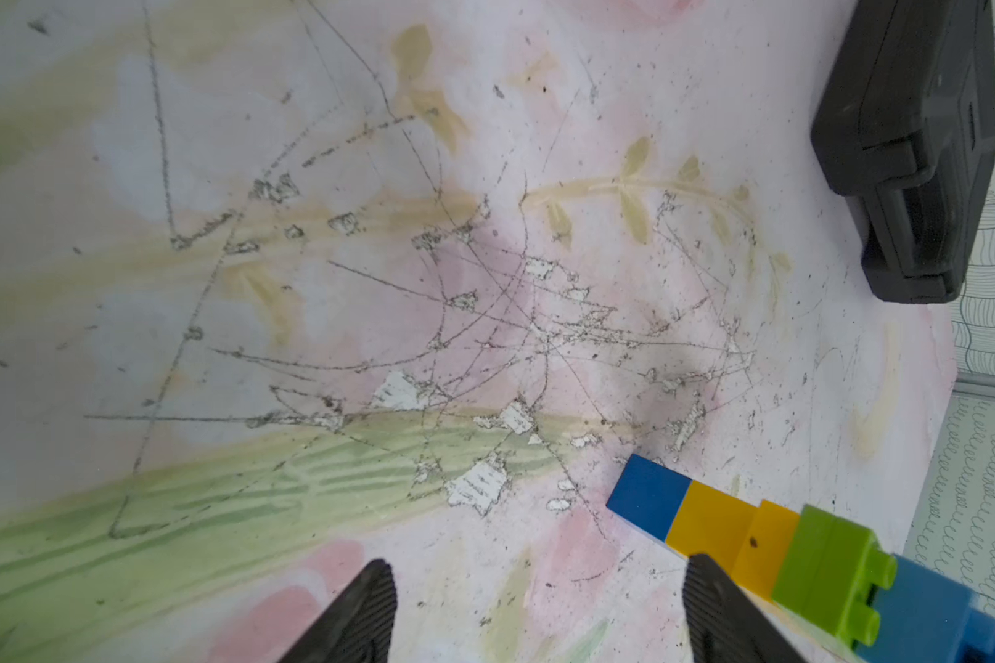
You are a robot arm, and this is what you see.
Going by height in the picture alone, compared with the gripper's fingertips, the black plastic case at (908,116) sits higher.
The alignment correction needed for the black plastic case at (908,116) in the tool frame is 9.4 inches to the right and 3.6 inches up.
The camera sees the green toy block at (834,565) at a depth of 5.0 inches.
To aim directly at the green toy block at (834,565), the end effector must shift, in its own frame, down.
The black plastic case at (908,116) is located 13.8 inches from the end effector's fingertips.
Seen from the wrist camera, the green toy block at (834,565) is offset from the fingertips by 3.5 inches to the right.
